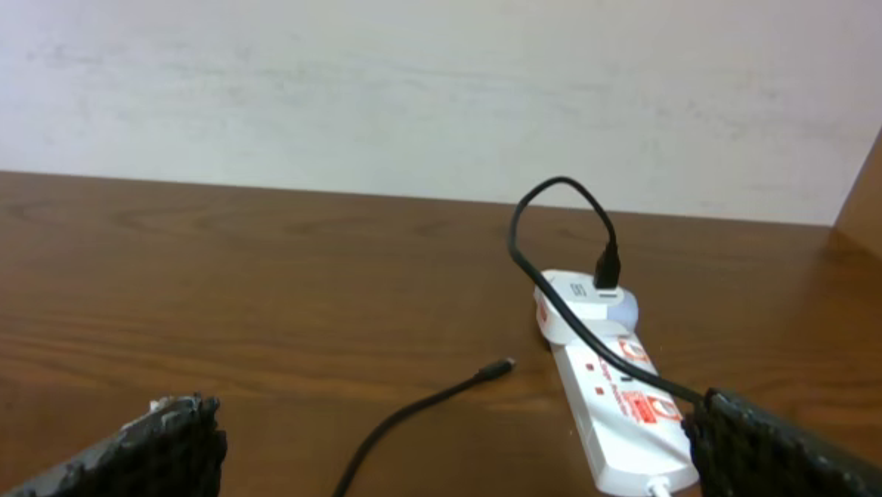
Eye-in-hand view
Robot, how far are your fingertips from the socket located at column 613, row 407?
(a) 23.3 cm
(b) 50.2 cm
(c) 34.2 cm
a
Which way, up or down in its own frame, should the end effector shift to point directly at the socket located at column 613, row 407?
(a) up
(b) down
b
